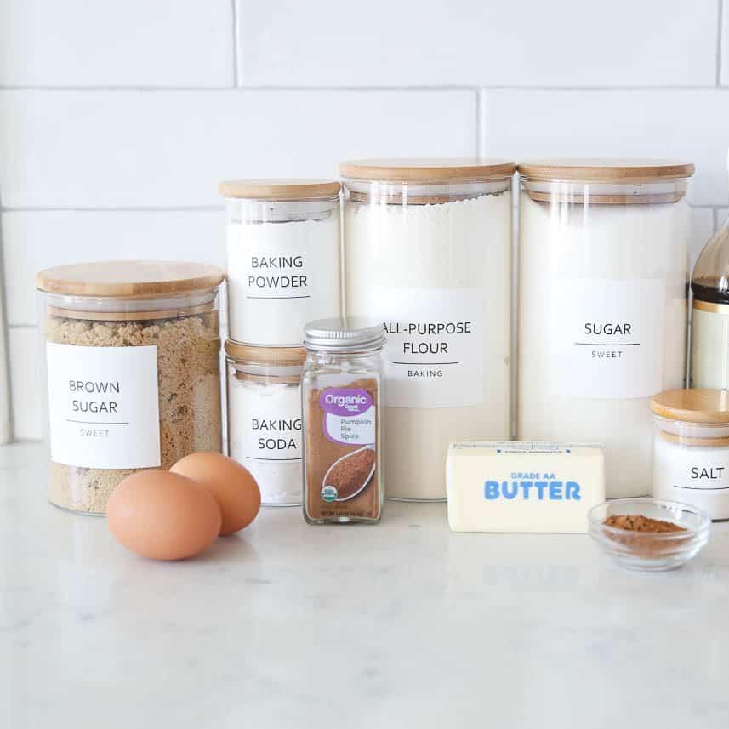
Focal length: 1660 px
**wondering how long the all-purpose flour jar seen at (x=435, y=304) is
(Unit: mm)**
186 mm.

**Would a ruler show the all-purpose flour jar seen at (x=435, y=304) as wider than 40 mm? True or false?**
True.

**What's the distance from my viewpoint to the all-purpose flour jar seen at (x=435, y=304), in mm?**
905 mm.

